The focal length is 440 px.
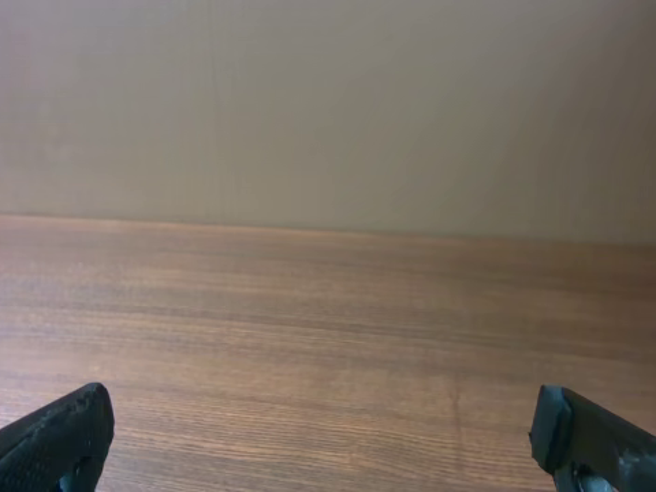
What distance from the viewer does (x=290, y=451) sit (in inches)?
11.81

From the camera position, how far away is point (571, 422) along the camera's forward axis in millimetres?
82

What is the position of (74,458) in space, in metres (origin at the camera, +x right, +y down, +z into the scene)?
(-0.046, 0.039, 0.081)

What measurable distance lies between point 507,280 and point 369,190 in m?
0.213

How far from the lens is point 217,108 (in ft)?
1.900

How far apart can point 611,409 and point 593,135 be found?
1.146 ft

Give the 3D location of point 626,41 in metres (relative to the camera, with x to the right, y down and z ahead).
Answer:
(0.334, -0.229, 0.489)

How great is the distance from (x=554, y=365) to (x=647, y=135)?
34.2 centimetres

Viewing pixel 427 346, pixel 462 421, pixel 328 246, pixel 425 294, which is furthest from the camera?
pixel 328 246

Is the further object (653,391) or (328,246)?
(328,246)

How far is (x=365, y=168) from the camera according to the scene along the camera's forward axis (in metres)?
0.593

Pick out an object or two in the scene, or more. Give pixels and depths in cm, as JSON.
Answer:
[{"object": "plain beige wall", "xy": [335, 94], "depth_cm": 55.4}]

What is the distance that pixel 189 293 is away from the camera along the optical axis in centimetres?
48.1

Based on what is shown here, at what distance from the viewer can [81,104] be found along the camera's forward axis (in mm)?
598

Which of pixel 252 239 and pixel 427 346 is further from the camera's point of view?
pixel 252 239

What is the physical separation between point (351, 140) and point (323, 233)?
0.440 feet

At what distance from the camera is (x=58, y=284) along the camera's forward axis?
496 millimetres

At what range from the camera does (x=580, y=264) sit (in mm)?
541
